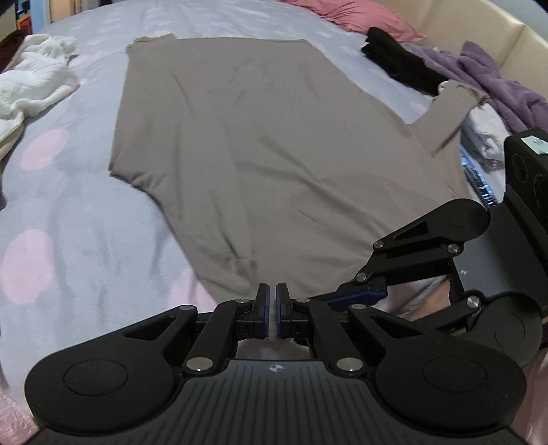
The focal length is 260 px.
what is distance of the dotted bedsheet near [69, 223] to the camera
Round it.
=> Around 17cm
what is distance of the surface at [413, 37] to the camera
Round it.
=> Around 82cm
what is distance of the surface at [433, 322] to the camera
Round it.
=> Around 11cm
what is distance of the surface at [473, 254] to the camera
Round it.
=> Around 12cm
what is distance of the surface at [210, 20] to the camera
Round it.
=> Around 52cm
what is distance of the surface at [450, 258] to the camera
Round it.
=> Around 13cm
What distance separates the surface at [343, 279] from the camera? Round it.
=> Around 20cm
